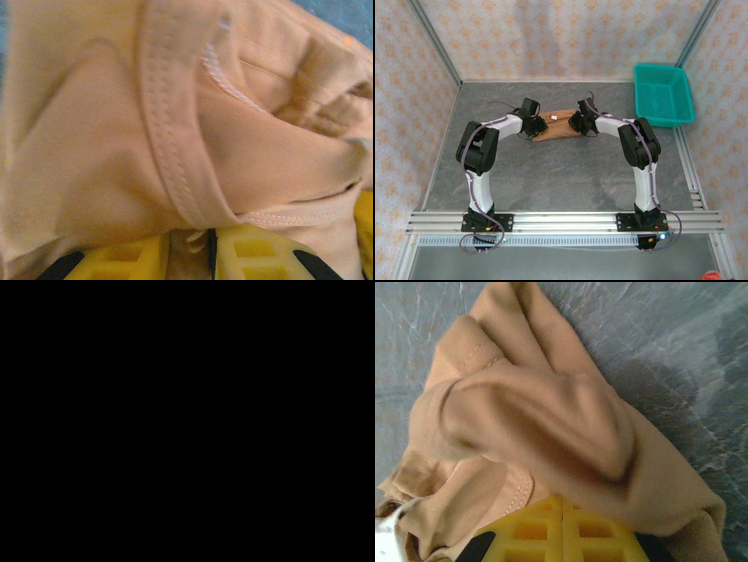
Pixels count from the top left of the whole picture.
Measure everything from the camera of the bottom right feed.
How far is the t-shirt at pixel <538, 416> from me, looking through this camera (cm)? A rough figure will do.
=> Around 7 centimeters
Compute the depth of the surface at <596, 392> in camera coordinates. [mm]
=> Around 66 millimeters
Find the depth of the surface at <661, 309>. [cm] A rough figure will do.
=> Around 6 centimeters
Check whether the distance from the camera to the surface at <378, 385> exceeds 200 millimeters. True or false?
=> True
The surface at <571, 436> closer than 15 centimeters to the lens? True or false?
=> True
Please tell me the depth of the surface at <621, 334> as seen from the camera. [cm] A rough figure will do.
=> Around 7 centimeters
